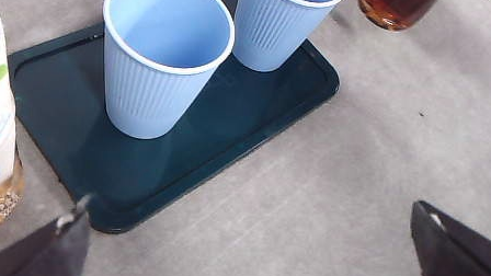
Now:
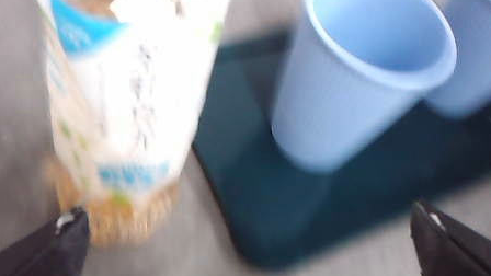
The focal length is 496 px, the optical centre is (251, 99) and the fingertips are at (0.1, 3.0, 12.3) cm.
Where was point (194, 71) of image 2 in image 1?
out of view
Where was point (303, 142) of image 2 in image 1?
[134, 122]
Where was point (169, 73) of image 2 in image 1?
out of view
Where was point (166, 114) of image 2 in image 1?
out of view
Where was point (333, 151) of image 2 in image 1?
[162, 124]
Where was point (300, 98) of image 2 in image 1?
[120, 89]
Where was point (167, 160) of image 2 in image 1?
out of view
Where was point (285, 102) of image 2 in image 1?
[109, 92]
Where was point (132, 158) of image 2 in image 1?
out of view
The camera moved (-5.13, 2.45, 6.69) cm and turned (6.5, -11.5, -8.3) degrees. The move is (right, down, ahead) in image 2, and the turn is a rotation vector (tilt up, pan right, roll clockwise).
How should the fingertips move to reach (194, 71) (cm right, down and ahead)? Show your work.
Match in image 1: out of view, so can't triangulate
Depth by eye: about 17.5 cm
Right of the camera = (x - centre x) * depth / focal length = (194 - 251) * 17.5 / 496 = -2.0 cm
Down from the camera = (y - centre y) * depth / focal length = (71 - 99) * 17.5 / 496 = -1.0 cm
Offset = (right, down, depth) - fingertips = (-2.0, -1.0, 17.5) - (0.1, 3.0, 12.3) = (-2.1, -4.0, 5.2) cm
If I closed now, would that point be between the fingertips? no
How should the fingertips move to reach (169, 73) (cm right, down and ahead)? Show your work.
Match in image 1: out of view, so can't triangulate
Depth by eye: about 16.6 cm
Right of the camera = (x - centre x) * depth / focal length = (169 - 251) * 16.6 / 496 = -2.7 cm
Down from the camera = (y - centre y) * depth / focal length = (73 - 99) * 16.6 / 496 = -0.9 cm
Offset = (right, down, depth) - fingertips = (-2.7, -0.9, 16.6) - (0.1, 3.0, 12.3) = (-2.8, -3.9, 4.3) cm
If I closed now, would that point be between the fingertips? no
